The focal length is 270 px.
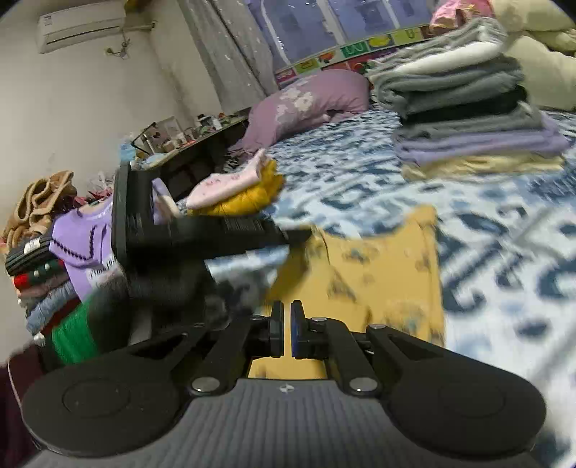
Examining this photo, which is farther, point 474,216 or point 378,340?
point 474,216

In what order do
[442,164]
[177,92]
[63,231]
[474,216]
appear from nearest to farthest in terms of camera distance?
1. [474,216]
2. [442,164]
3. [63,231]
4. [177,92]

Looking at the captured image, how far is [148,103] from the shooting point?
1717 mm

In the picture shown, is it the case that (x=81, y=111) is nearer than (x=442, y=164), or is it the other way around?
(x=442, y=164)

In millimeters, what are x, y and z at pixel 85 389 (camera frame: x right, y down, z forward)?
(-46, 33, 42)

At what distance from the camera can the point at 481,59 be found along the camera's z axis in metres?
0.215

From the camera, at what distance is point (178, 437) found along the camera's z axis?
0.039 m

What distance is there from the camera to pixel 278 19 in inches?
50.95

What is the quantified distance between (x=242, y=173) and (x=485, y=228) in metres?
0.411

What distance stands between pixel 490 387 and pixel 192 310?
0.200 meters

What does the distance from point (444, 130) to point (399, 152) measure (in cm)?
7.7

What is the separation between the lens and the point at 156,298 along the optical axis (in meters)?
0.183

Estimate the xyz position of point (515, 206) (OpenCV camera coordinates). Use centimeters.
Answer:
(25.4, -4.1, 21.3)

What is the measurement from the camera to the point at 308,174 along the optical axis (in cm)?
57.8

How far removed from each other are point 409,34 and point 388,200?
4.616 ft

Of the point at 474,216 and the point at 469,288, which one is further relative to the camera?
the point at 474,216

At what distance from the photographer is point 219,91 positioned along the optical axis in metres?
1.689

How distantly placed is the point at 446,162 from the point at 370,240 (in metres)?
0.176

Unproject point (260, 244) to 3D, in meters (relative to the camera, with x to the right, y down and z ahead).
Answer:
(-0.020, 0.001, 0.221)

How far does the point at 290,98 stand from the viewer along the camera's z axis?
1128mm

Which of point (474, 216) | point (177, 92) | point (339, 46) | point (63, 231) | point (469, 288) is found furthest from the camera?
point (177, 92)

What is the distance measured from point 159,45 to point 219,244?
2509 mm

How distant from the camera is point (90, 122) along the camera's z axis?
1.354 m
